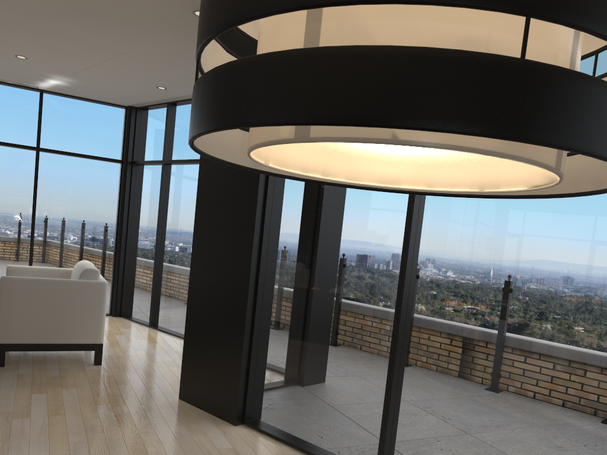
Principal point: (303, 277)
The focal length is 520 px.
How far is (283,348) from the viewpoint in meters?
3.40

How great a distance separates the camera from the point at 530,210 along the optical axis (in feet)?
7.81

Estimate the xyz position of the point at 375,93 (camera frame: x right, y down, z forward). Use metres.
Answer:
(0.06, -0.15, 0.42)

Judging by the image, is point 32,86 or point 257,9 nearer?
point 257,9

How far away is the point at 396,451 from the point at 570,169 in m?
2.36

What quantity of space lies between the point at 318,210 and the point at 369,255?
48cm

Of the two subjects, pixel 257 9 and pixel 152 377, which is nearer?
pixel 257 9

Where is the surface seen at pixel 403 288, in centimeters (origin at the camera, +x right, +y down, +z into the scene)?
(53, 6, 275)

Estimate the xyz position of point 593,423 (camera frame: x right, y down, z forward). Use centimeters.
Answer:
(122, 61, 220)

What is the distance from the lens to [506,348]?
2447 mm

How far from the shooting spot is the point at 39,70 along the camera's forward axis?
5418 mm

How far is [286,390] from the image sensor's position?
3383 millimetres

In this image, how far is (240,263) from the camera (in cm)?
351

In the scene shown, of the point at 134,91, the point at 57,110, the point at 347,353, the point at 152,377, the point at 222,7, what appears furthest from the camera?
the point at 57,110

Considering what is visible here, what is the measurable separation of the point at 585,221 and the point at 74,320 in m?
3.93

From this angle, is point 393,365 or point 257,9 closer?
point 257,9

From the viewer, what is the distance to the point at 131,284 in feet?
22.5

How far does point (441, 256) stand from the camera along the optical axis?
267cm

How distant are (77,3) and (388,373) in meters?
3.21

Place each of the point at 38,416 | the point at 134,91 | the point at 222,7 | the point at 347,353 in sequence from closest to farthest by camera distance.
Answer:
the point at 222,7 → the point at 347,353 → the point at 38,416 → the point at 134,91

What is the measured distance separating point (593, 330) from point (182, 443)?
231 centimetres

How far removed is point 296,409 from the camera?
131 inches

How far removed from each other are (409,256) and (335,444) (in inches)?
47.9
